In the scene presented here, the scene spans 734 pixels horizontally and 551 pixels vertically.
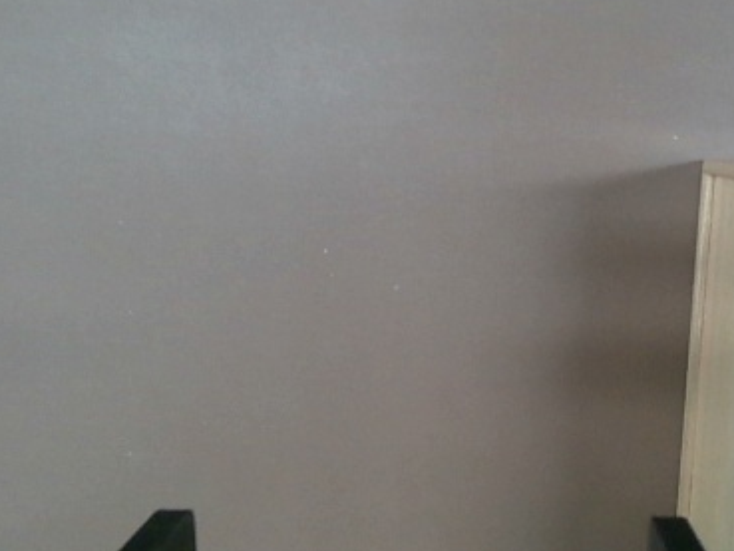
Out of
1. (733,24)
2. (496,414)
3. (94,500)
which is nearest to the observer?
(733,24)

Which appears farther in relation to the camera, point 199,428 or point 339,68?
point 199,428

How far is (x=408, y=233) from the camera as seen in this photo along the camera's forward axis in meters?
0.640

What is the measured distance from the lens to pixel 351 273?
652 millimetres

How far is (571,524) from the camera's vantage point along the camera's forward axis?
66.4cm

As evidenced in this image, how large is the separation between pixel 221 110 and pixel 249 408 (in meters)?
0.252

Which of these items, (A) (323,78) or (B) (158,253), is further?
(B) (158,253)

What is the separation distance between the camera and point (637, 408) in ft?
2.096

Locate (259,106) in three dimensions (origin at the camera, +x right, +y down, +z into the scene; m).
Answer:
(-0.085, -0.137, 0.638)

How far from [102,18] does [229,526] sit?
44.0 centimetres

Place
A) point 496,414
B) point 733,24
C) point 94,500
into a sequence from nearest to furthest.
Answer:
1. point 733,24
2. point 496,414
3. point 94,500

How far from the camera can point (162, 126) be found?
652 mm

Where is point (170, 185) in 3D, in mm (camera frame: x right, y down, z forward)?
(-159, -74, 659)

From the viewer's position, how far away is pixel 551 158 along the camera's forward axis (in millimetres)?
613

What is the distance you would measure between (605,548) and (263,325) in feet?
1.175

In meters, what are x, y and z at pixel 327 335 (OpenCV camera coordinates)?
(-0.032, 0.050, 0.664)

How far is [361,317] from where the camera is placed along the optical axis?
2.156ft

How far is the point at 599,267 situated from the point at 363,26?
0.897 feet

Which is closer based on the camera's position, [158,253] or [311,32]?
[311,32]

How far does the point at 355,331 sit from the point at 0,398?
1.032ft

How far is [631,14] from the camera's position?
0.586m

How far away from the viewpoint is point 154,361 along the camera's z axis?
688mm

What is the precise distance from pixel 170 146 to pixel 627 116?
373 millimetres
